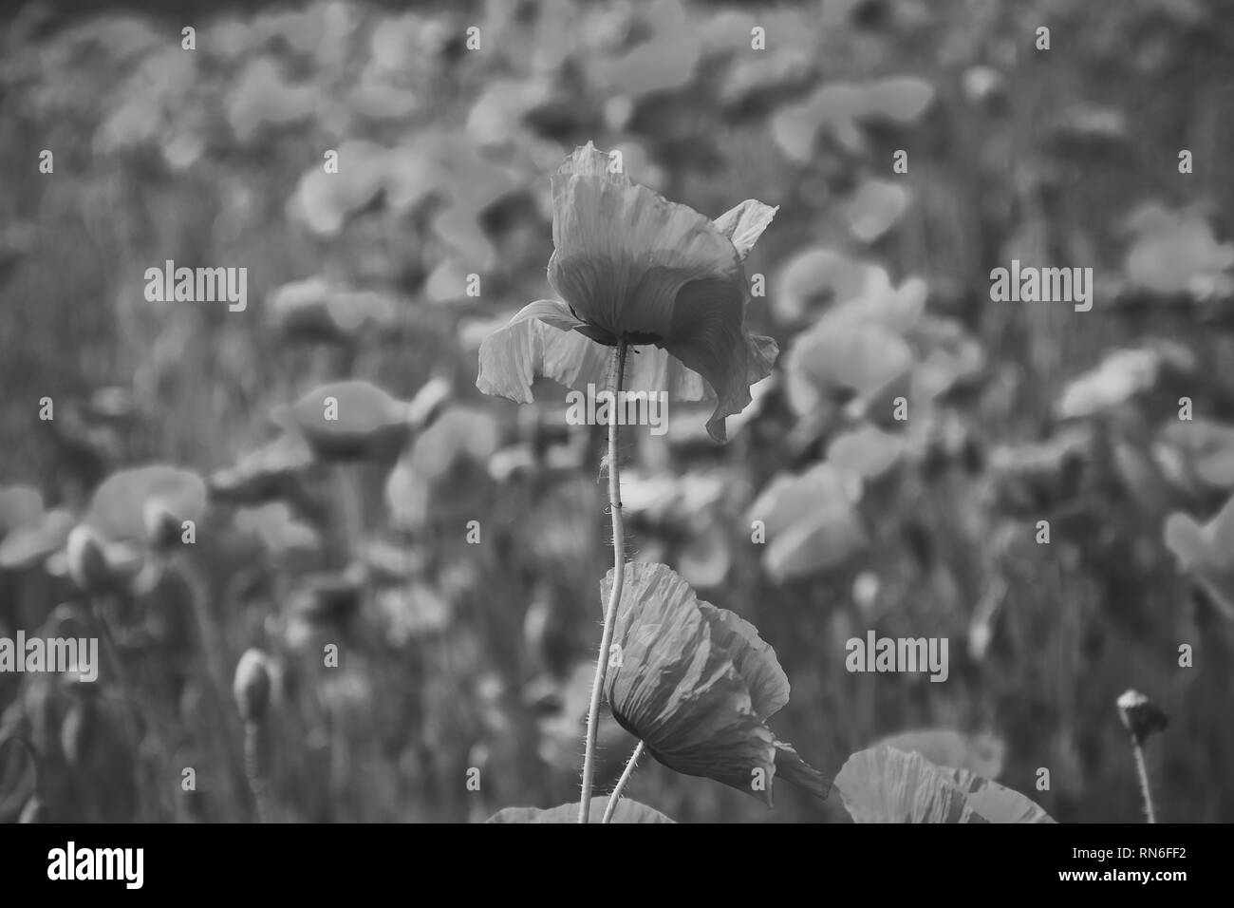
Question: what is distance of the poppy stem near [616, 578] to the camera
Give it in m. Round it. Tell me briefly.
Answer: The depth of the poppy stem near [616, 578] is 0.54 metres.

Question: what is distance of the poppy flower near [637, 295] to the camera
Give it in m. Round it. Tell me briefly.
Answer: The depth of the poppy flower near [637, 295] is 0.57 metres.

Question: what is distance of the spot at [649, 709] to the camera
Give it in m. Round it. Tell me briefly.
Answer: The depth of the spot at [649, 709] is 0.57 metres.

